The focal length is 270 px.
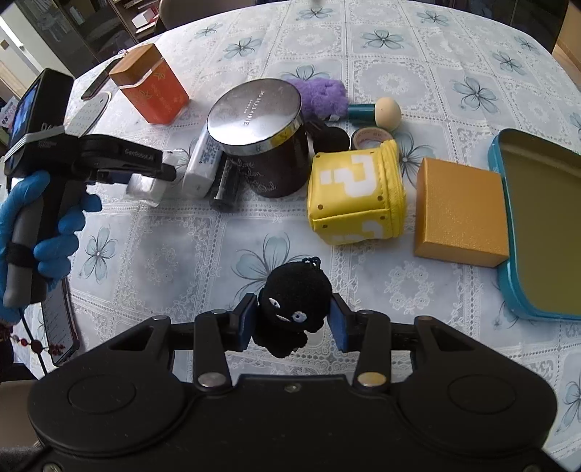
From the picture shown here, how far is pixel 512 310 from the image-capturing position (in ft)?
0.610

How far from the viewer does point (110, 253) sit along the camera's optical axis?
31.5cm

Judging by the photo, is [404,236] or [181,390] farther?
[404,236]

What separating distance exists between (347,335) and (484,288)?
0.670 ft

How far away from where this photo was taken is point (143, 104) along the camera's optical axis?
1.090ft

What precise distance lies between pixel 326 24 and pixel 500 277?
52.1cm

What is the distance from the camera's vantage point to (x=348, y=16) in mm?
420

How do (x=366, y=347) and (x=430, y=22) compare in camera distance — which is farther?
(x=430, y=22)

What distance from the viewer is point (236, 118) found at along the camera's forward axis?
21.2cm

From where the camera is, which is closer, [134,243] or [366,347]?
[366,347]

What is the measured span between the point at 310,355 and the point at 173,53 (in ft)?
2.179

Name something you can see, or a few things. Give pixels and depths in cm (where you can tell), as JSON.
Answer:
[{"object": "small black plush toy", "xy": [294, 301], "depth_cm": 12.2}, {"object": "teal tray", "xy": [537, 218]}, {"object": "gold box", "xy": [459, 214], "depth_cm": 20.7}, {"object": "makeup sponge", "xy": [385, 113], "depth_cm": 26.6}, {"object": "yellow plush cube", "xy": [354, 192], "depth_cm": 19.4}, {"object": "bag", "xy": [149, 187], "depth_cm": 26.3}]

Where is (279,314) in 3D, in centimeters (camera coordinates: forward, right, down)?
(12.2, -0.6, 3.6)

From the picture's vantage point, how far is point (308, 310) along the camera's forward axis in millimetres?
121

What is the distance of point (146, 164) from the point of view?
0.217 metres

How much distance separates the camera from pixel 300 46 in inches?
15.56

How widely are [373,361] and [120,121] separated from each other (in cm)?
58.0

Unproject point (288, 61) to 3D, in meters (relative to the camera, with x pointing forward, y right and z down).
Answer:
(0.381, -0.007, -0.289)
